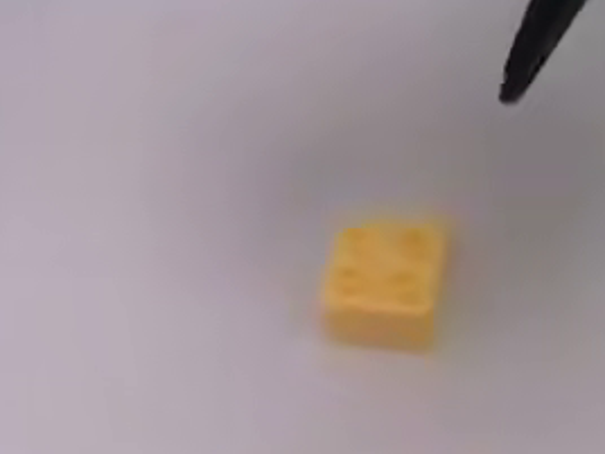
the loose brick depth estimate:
0.25 m.
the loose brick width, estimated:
0.03 m.
